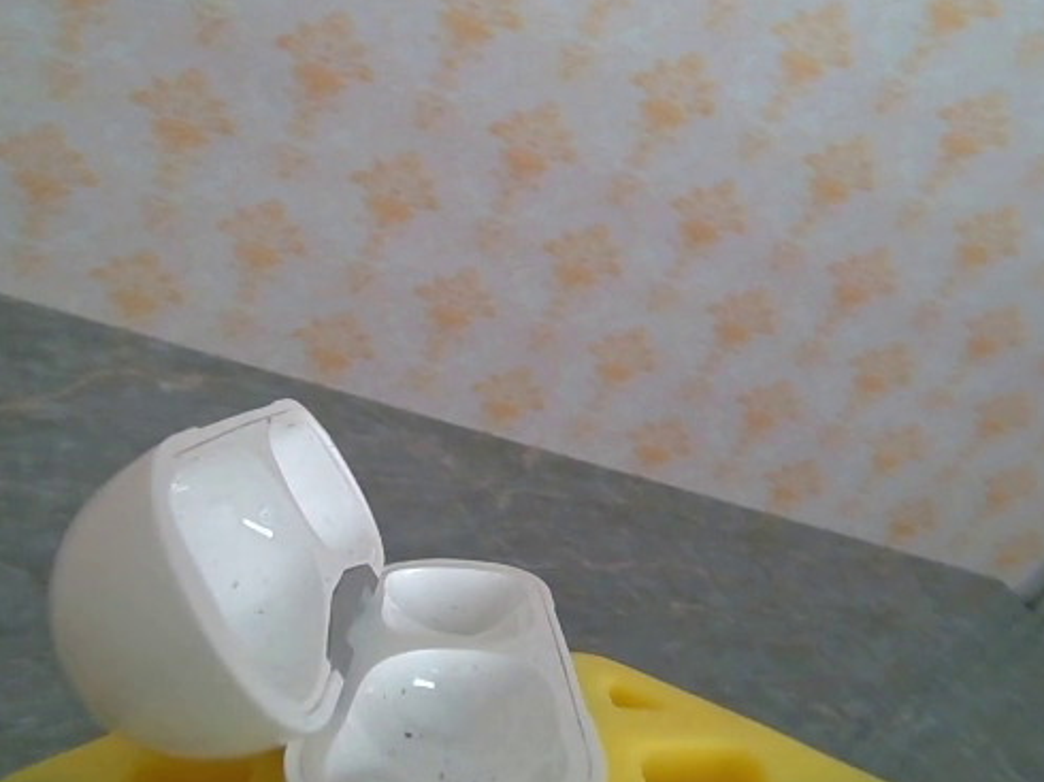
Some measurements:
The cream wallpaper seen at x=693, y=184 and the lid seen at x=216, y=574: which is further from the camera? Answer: cream wallpaper
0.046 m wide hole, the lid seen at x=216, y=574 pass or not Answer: Yes
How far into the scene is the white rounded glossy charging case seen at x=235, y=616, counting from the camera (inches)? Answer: 2.4
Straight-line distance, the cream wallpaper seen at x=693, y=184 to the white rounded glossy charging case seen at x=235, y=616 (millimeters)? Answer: 576
